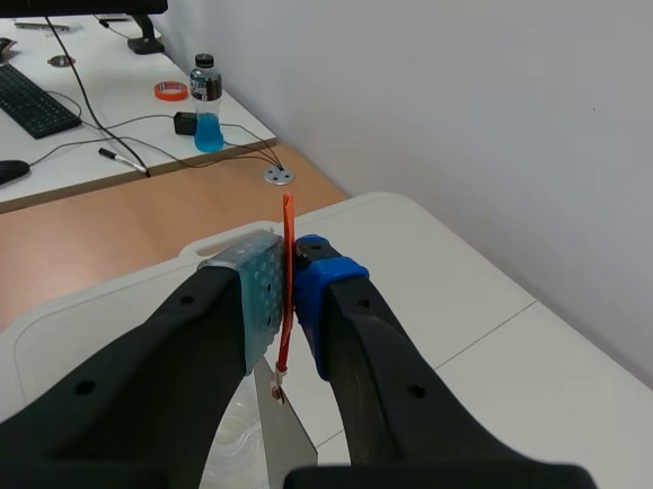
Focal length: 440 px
Question: Is the keyboard seen at <24, 99> in excess of 3000 mm from the lens? Answer yes or no.
Answer: no

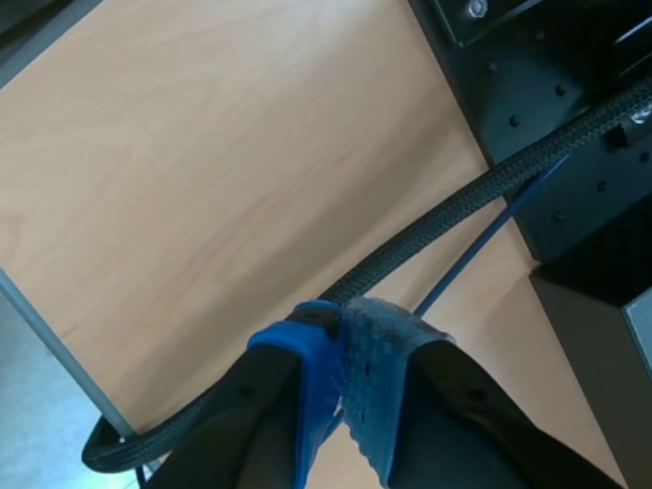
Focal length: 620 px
Question: Is point <55, 330> in excess of 700 mm from the lens? Answer yes or no.
Answer: no

